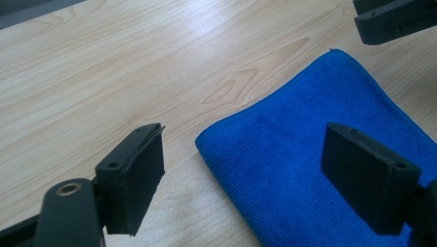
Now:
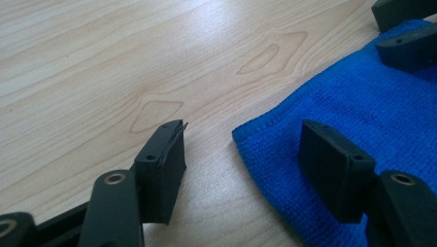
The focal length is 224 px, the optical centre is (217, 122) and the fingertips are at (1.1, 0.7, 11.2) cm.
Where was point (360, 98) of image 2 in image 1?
[286, 121]
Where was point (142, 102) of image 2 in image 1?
[133, 126]
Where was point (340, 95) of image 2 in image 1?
[273, 117]
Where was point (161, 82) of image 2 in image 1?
[147, 111]
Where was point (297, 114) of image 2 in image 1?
[244, 125]
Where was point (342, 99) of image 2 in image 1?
[275, 120]
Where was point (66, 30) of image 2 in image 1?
[77, 71]
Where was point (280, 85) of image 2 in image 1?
[233, 111]
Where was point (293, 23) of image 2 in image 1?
[248, 62]
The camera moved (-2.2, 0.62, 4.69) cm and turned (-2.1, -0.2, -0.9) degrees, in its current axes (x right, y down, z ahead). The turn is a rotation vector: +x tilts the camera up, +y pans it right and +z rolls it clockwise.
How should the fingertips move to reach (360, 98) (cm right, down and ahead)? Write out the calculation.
Same point in image 1: (286, 121)
Lens distortion: small
Corrected for the turn = (286, 121) rotated by (2.1, 0.2, 0.9) degrees = (287, 114)
Parallax in x = 287 - 360 = -73 px
Pixels from centre = 287 - 217 = 70 px
Depth = (focal length * move right - pixels from centre * move ahead) / parallax = (224 * (-2.2) - 70 * 4.69) / (-73) = (-492.8 - 328.3) / (-73) = -821.1 / (-73) = 11.2 cm
Right of the camera = (x - centre x) * depth / focal length = (360 - 217) * 11.2 / 224 = 7.1 cm
Down from the camera = (y - centre y) * depth / focal length = (98 - 122) * 11.2 / 224 = -1.2 cm
Offset = (right, down, depth) - fingertips = (7.1, -1.2, 11.2) - (1.1, 0.7, 11.2) = (6.0, -1.9, 0.0) cm
Would closing now pinch that exact spot? no
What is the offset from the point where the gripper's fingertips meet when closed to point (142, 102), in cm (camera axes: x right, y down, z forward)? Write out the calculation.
Same point in image 1: (133, 126)
Lens distortion: small
Corrected for the turn = (133, 126) rotated by (2.1, 0.2, 0.9) degrees = (134, 116)
Parallax in y = 116 - 102 = 14 px
Pixels from centre = 116 - 122 = -6 px
Depth = (focal length * move down - pixels from centre * move ahead) / parallax = (224 * 0.62 - (-6) * 4.69) / 14 = (138.88 - (-28.14)) / 14 = 167.02 / 14 = 11.9 cm
Right of the camera = (x - centre x) * depth / focal length = (142 - 217) * 11.9 / 224 = -4.0 cm
Down from the camera = (y - centre y) * depth / focal length = (102 - 122) * 11.9 / 224 = -1.1 cm
Offset = (right, down, depth) - fingertips = (-4.0, -1.1, 11.9) - (1.1, 0.7, 11.2) = (-5.1, -1.8, 0.7) cm
Would closing now pinch that exact spot? no
